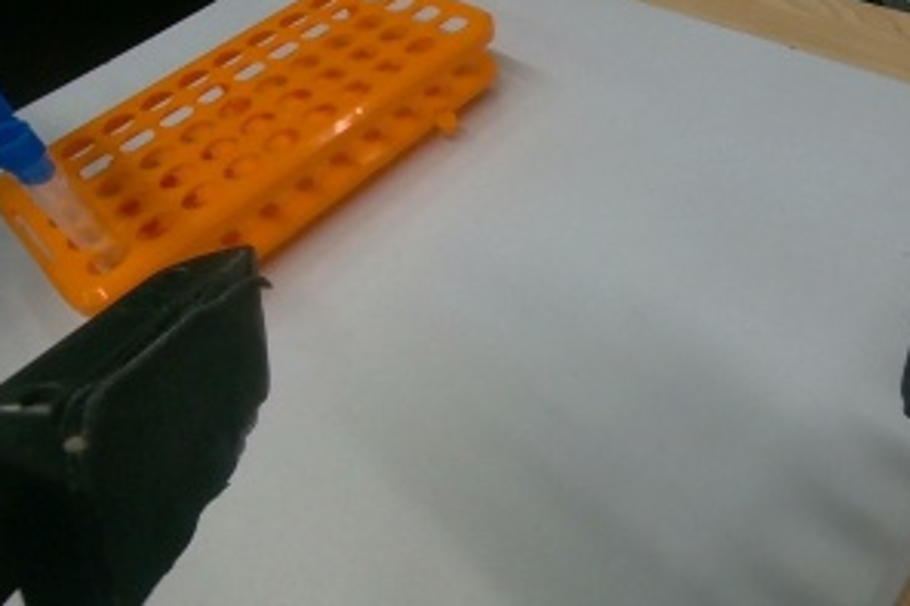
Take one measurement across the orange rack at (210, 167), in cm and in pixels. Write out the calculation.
Physical span ~ 23.9 cm
Edge pixels: (45, 266), (480, 11)
Apparent span = sqrt((480 - 45)**2 + (266 - 11)**2) = 504 px
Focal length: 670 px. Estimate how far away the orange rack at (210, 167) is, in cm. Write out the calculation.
Depth = focal length * physical span / apparent span = 670 * 23.9 / 504 = 31.8 cm
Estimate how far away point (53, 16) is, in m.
0.767
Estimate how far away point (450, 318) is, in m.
0.293
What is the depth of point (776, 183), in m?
0.318
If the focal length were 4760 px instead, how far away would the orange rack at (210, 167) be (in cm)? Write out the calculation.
Depth = focal length * physical span / apparent span = 4760 * 23.9 / 504 = 225.7 cm
